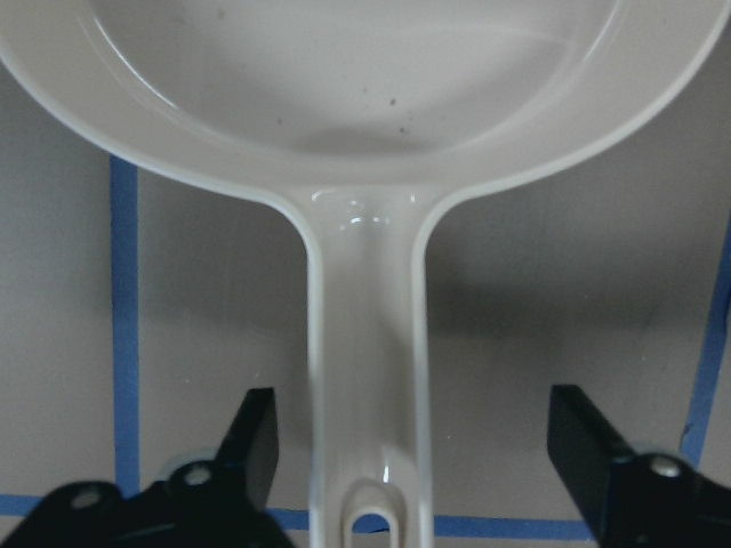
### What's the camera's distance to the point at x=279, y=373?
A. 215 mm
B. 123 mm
A

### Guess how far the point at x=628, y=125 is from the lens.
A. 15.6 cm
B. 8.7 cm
A

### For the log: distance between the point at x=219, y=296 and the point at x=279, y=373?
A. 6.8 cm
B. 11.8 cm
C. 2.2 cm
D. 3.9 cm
D

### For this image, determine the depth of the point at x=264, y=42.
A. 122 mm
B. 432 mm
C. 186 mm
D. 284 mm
C

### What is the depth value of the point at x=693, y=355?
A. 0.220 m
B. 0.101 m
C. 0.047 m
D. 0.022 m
A

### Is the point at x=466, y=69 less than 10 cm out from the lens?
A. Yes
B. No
B

